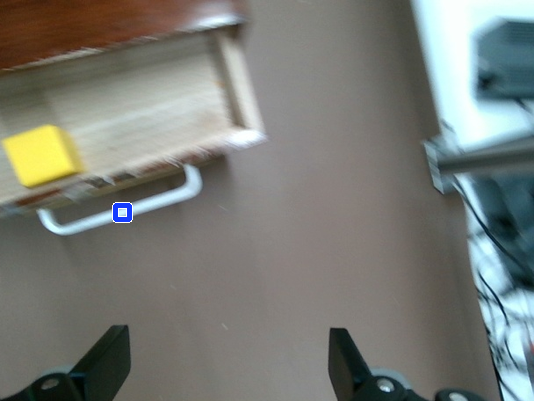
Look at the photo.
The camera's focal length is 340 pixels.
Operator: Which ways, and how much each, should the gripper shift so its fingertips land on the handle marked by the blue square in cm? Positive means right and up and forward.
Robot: [-16.6, 2.5, 30.1]
